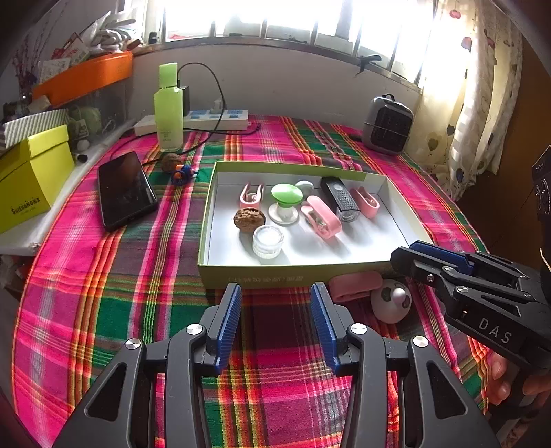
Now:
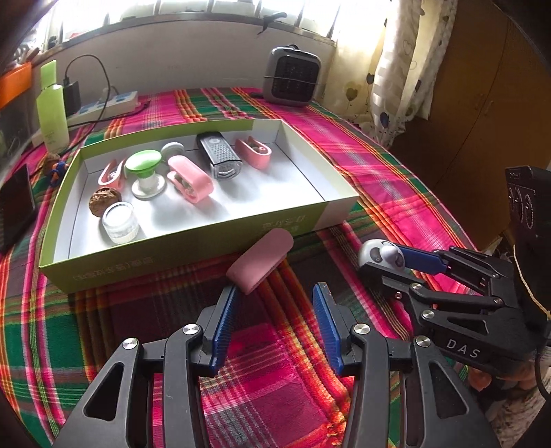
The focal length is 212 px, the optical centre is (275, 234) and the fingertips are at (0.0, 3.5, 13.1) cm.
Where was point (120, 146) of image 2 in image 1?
[255, 170]
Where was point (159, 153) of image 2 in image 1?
[300, 191]
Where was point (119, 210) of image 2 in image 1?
[270, 233]
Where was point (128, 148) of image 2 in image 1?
[263, 174]
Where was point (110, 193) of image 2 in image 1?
[259, 215]
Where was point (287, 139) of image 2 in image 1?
[389, 195]
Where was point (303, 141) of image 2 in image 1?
[401, 197]
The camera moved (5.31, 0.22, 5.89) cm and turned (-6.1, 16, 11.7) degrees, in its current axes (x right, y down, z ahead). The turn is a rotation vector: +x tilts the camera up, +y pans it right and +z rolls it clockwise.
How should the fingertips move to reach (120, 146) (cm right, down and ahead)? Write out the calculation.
Match in image 1: (255, 170)
Lens distortion: too large to triangulate
Estimated depth ≈ 16.6 cm
Right of the camera ≈ -16.4 cm
Down from the camera ≈ -9.3 cm
Offset = (right, down, depth) - fingertips = (-16.4, -9.3, 16.6) - (0.0, 3.5, 13.1) = (-16.4, -12.8, 3.5) cm
Would the fingertips close on that exact spot? no
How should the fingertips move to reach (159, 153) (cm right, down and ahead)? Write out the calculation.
Match in image 1: (300, 191)
Lens distortion: too large to triangulate
Estimated depth ≈ 15.3 cm
Right of the camera ≈ -9.9 cm
Down from the camera ≈ -6.9 cm
Offset = (right, down, depth) - fingertips = (-9.9, -6.9, 15.3) - (0.0, 3.5, 13.1) = (-9.9, -10.4, 2.2) cm
Would the fingertips close on that exact spot? no
